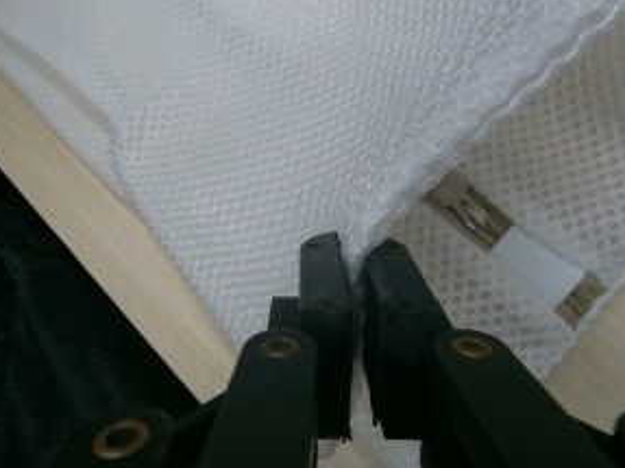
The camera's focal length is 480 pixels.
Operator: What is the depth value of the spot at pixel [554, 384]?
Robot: Depth: 0.142 metres.
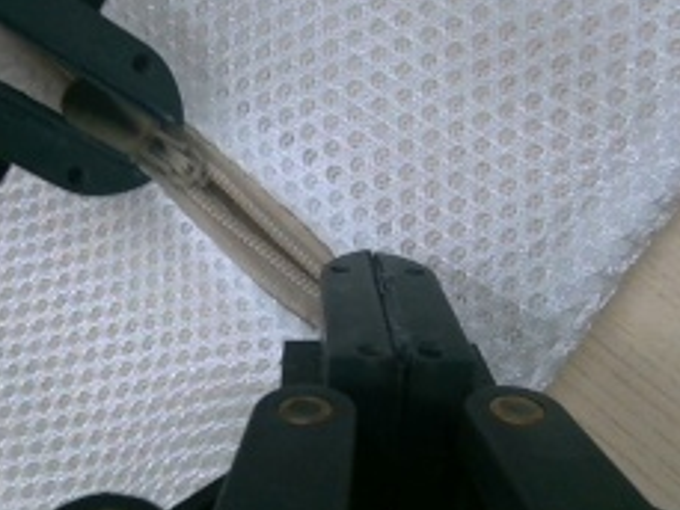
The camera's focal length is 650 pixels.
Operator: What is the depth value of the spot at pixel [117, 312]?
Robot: Depth: 0.124 metres.
